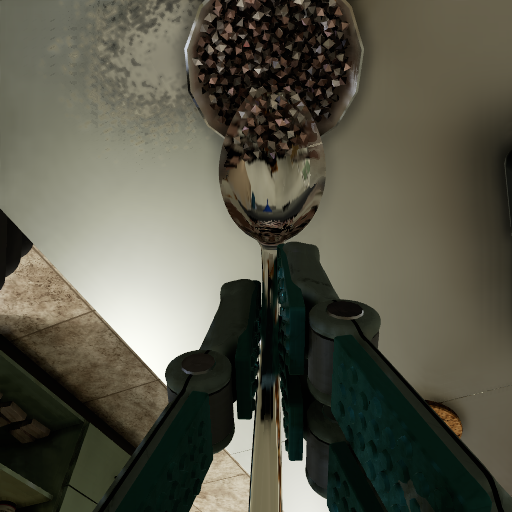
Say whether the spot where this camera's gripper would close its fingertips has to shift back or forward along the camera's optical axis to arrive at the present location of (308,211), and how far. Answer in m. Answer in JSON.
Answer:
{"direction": "forward", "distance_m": 0.024}

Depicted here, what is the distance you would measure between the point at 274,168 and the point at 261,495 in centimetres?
11.9

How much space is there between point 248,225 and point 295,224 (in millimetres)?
17

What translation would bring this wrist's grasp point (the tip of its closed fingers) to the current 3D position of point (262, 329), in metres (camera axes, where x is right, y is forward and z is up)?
(-0.002, 0.012, -0.003)

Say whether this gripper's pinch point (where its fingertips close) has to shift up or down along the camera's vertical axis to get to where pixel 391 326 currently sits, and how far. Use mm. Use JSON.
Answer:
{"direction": "down", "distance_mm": 24}

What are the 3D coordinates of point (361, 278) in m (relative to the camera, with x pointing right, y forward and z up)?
(0.063, 0.248, -0.013)

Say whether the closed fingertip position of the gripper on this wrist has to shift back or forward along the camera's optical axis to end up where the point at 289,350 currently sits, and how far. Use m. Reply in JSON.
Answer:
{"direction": "back", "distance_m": 0.033}

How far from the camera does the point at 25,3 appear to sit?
0.163m

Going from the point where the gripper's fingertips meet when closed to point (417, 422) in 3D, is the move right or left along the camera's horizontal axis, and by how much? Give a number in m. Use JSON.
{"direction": "right", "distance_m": 0.018}

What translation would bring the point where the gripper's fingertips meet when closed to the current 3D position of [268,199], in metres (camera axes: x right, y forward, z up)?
(0.001, 0.032, 0.044)

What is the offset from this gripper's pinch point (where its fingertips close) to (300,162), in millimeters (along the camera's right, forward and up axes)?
(13, 32, 58)

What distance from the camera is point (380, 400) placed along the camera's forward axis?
0.063 meters

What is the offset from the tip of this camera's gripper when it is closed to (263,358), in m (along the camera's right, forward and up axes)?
(-0.002, 0.012, -0.013)

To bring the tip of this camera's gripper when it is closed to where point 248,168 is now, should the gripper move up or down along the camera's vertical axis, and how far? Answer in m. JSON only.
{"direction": "up", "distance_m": 0.056}

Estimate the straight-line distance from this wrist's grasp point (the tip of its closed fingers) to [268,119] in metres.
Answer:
0.079

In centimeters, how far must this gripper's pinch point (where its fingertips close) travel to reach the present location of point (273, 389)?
2.7

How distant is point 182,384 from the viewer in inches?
3.42

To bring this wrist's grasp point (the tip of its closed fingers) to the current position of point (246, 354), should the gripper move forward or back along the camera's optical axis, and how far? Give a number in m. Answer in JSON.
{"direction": "back", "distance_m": 0.031}

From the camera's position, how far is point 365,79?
0.594 ft

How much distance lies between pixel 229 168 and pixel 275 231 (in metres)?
0.030
